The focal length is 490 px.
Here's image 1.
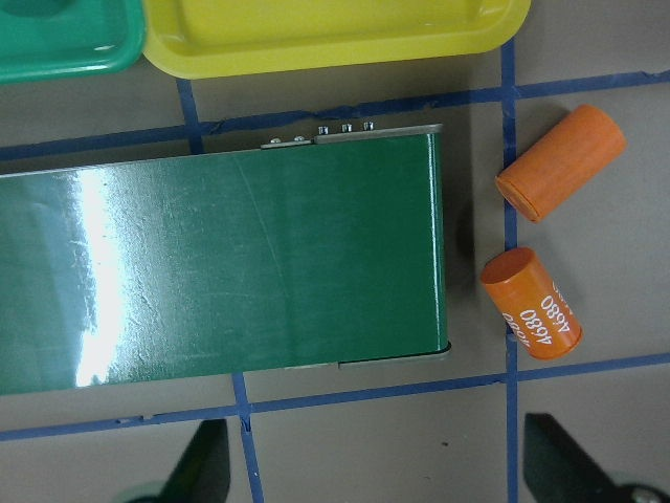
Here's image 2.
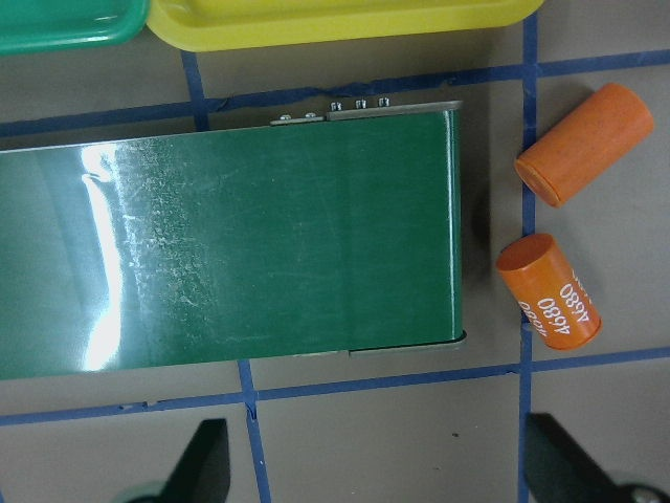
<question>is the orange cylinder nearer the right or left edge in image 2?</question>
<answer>right</answer>
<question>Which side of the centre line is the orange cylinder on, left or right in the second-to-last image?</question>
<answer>right</answer>
